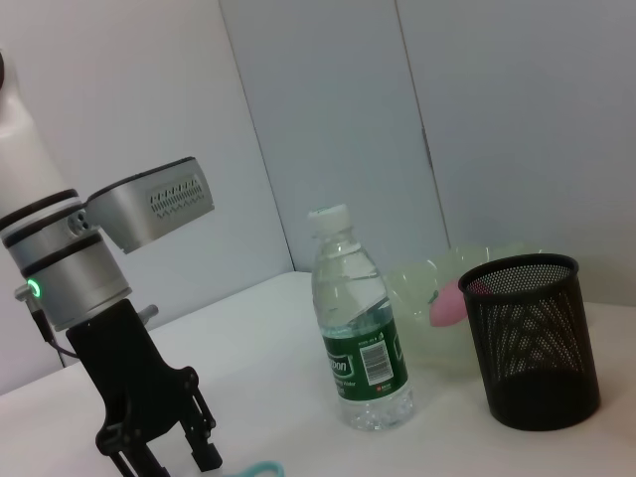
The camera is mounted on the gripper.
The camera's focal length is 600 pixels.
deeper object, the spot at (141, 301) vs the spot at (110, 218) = the spot at (141, 301)
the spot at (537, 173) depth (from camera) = 24 in
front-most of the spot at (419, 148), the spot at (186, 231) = the spot at (419, 148)
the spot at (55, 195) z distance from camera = 16 in
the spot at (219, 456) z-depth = 19 in
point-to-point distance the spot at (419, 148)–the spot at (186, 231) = 17 in
